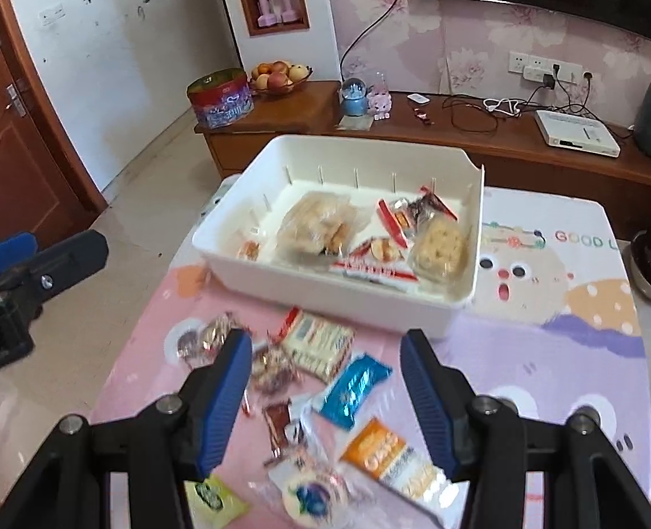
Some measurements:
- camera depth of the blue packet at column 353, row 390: 313 millimeters
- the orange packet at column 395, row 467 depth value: 263 millimeters
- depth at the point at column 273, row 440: 301 millimeters
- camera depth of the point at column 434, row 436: 77 millimeters
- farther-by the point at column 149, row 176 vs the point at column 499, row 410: 1947 millimeters
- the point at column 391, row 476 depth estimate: 257 millimeters
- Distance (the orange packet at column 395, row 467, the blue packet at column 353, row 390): 84 millimeters
